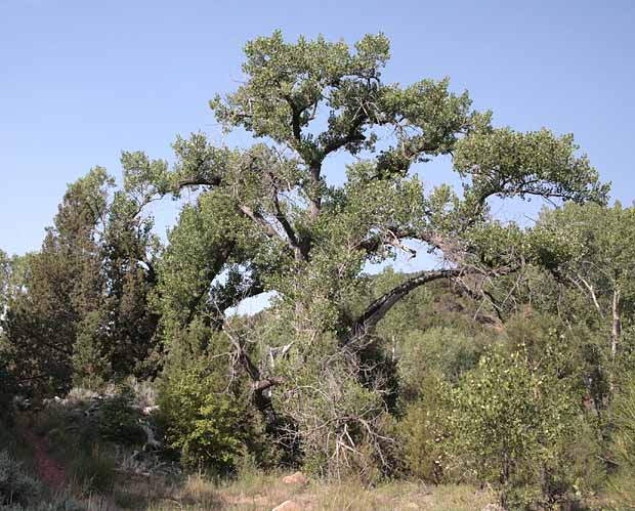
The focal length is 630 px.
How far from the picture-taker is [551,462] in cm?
1115

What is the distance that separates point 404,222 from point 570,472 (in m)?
8.03

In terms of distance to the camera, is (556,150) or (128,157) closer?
(556,150)

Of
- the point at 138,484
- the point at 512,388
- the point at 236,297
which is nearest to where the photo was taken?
the point at 512,388

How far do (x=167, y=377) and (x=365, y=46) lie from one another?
11751 millimetres

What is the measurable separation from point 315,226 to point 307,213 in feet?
3.34

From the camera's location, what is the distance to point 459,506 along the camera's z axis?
1299 centimetres

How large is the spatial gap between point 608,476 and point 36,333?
43.1 ft

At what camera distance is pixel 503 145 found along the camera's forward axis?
1800cm

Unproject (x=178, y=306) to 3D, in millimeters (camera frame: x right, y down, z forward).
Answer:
(-4632, 1709, 21109)

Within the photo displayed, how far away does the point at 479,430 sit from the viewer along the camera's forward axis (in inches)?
430

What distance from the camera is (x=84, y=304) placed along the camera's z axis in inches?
867

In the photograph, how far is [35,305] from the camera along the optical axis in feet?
72.1

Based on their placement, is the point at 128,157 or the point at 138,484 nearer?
the point at 138,484

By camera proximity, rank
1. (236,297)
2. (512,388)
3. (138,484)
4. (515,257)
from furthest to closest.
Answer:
(236,297) > (515,257) > (138,484) > (512,388)

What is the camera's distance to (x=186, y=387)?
16469mm

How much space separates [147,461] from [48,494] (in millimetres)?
6114

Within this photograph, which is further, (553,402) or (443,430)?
(443,430)

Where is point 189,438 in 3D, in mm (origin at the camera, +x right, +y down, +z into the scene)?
(-3273, 4706, 16234)

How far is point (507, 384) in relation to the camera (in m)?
10.7

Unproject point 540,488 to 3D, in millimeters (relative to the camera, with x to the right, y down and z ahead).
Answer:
(4186, 4388, 11883)

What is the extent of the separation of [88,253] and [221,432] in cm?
954

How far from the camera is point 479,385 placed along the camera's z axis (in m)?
10.9
